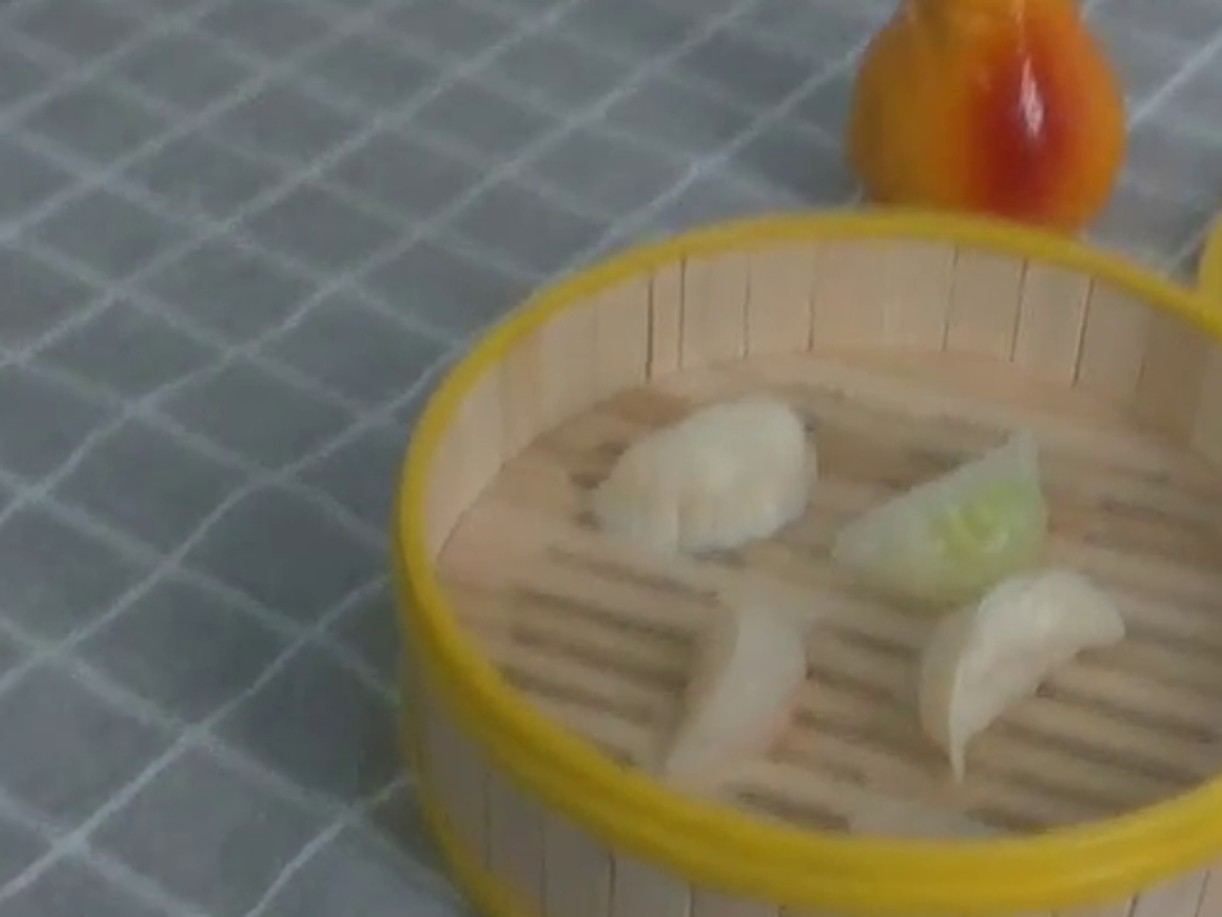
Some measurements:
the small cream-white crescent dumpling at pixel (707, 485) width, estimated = 0.03 metres.
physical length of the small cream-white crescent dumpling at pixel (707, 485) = 0.05 metres.
